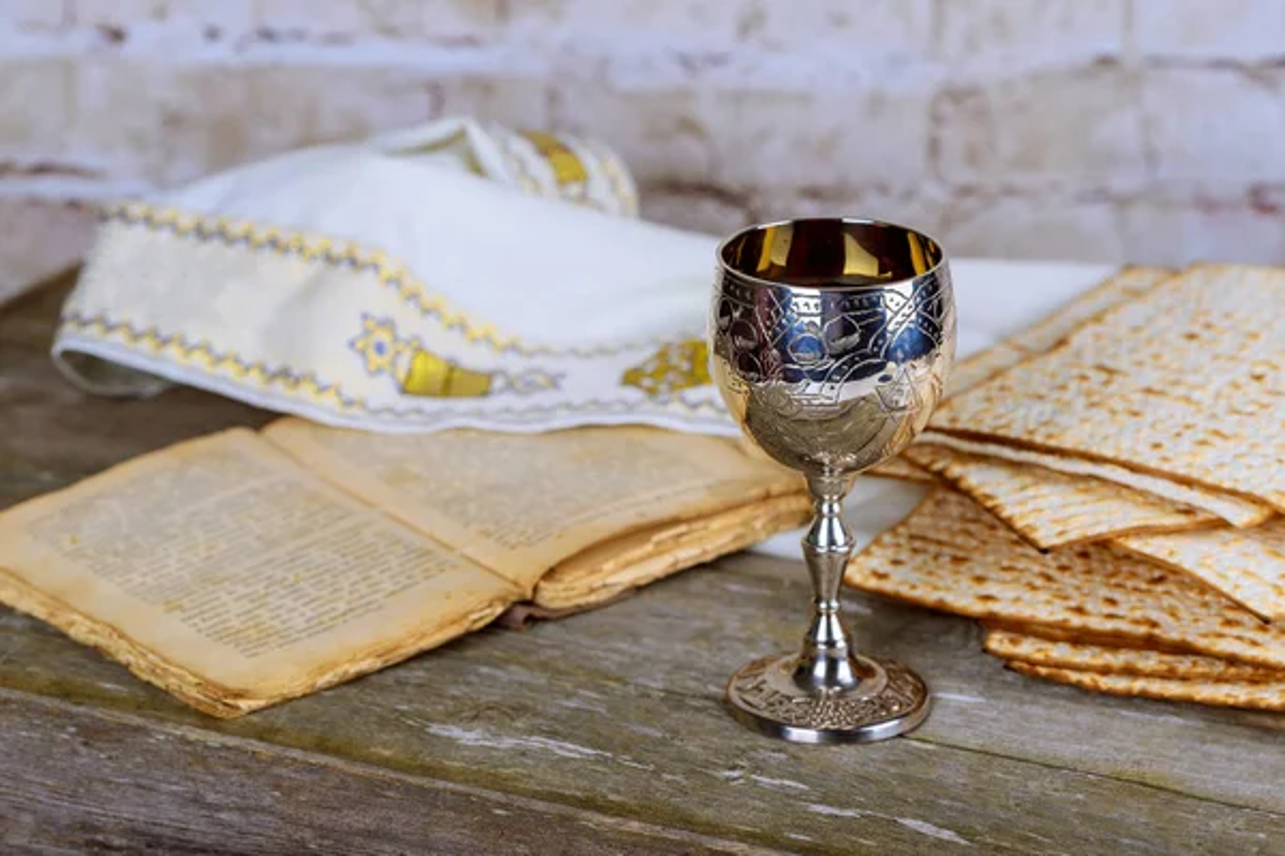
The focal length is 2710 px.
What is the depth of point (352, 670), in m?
0.78
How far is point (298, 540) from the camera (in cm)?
84.0
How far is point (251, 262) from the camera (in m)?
0.96
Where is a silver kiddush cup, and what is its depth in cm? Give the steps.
Pixel: (829, 420)
Endpoints: (825, 741), (834, 219)
Span in the image = √((834 − 825)² + (741 − 219)²) = 522 px
Actual span ≈ 14.0 cm
Distance = focal length × actual span ÷ span in the image = 2710 × 14.0 ÷ 522 = 72.7 cm
